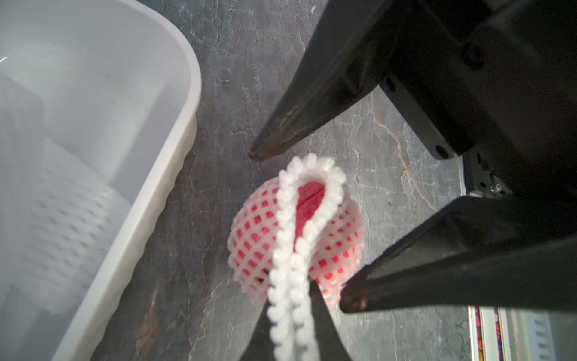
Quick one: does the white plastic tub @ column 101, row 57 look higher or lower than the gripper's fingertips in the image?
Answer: The white plastic tub @ column 101, row 57 is higher in the image.
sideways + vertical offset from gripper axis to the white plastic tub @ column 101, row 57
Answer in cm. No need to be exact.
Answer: It's 15 centimetres to the left and 10 centimetres up.
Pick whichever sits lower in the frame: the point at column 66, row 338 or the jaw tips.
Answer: The point at column 66, row 338 is lower in the frame.
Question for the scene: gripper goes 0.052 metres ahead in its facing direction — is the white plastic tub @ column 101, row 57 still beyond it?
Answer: Yes.
